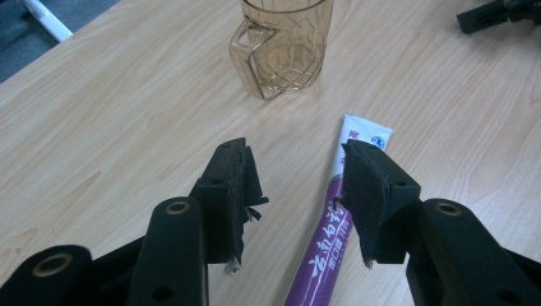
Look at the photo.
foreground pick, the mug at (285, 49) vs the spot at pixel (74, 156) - the mug at (285, 49)
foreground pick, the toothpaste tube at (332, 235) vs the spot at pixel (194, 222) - the spot at pixel (194, 222)
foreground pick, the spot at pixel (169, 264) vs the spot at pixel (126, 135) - the spot at pixel (169, 264)
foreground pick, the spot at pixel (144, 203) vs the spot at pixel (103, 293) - the spot at pixel (103, 293)
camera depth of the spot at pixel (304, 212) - 23.8 cm
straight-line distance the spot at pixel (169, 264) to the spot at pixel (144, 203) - 22.2 cm
